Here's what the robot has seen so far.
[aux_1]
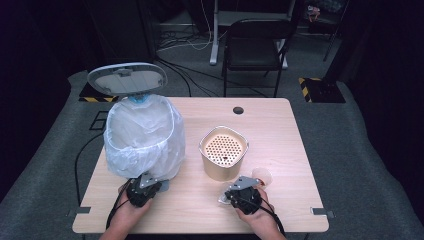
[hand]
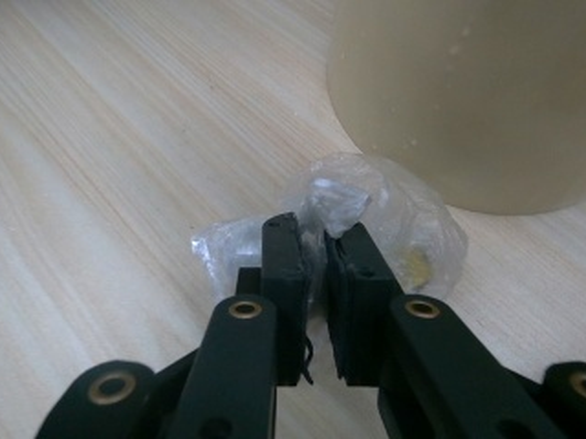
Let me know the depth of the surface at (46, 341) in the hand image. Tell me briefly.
The surface at (46, 341) in the hand image sits about 12.6 cm away.
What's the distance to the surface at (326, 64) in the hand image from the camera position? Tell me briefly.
Depth: 17.8 cm.
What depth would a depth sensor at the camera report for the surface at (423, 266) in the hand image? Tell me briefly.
Somewhere near 11.6 cm.
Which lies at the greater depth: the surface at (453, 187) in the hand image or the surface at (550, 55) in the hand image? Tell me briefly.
the surface at (453, 187) in the hand image
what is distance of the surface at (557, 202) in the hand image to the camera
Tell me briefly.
Maybe 15.0 cm.
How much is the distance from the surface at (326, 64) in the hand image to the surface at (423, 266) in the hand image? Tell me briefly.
It comes to 10.5 cm.
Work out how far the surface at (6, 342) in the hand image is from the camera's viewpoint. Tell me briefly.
12.5 cm.
